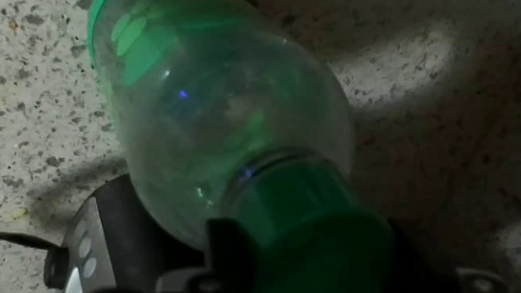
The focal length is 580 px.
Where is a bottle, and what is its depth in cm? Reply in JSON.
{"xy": [227, 106], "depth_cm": 17.8}
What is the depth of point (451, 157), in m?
0.491
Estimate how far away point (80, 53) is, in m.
0.359
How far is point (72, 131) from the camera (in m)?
0.385
